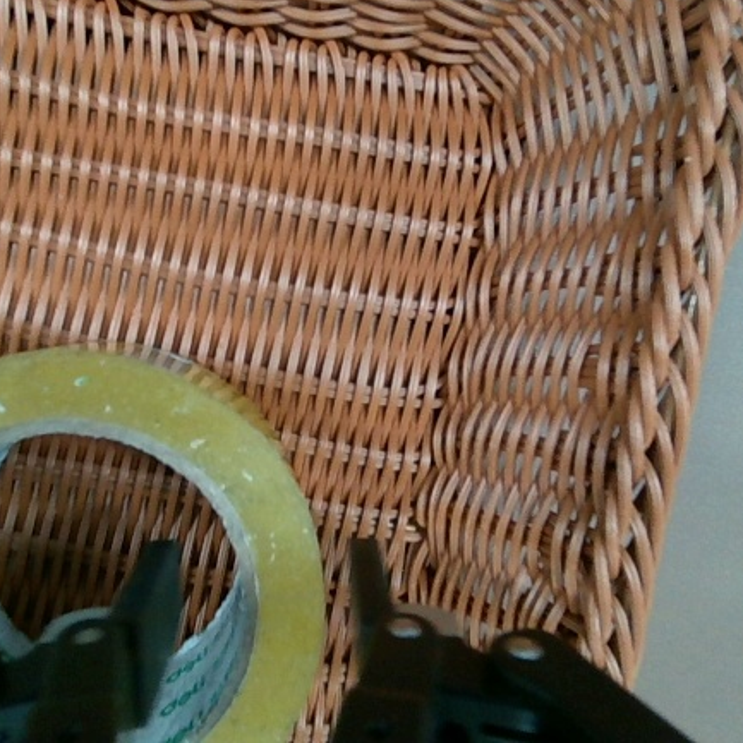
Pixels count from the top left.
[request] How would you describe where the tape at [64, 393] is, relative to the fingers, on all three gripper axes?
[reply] Left 40 mm; up 50 mm; back 19 mm
